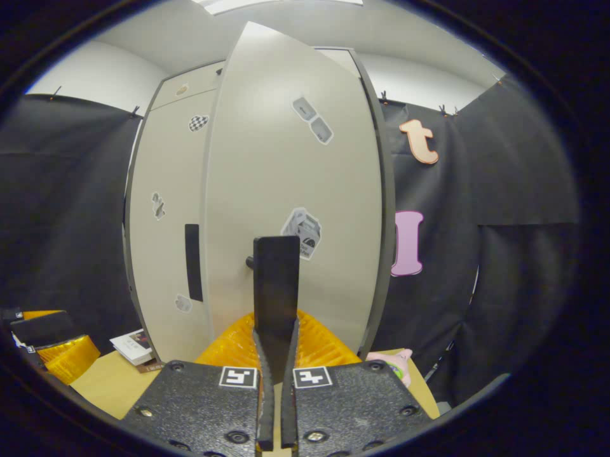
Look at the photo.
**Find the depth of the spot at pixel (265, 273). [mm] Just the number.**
113

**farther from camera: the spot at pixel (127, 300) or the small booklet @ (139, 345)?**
spot at pixel (127, 300)

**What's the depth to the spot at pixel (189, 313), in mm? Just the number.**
323

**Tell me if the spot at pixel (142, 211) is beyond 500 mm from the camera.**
no

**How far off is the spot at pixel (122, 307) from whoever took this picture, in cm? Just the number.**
73.2

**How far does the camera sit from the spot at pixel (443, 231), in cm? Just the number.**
78.0

